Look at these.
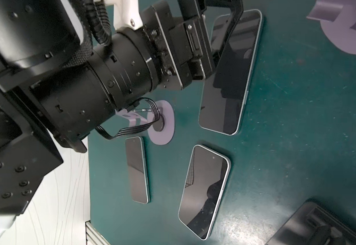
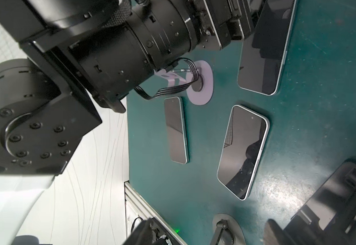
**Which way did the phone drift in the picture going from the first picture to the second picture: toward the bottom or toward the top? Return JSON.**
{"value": "toward the top"}

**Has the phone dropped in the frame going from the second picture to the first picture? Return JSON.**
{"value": "yes"}

